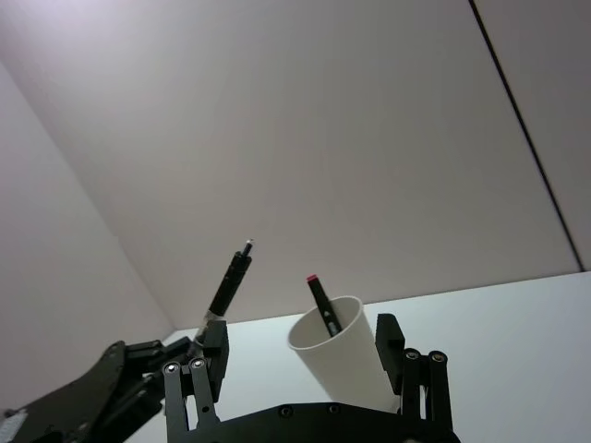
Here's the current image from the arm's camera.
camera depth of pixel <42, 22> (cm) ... 71.8
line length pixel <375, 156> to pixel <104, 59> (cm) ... 54.3
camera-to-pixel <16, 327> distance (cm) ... 72.8
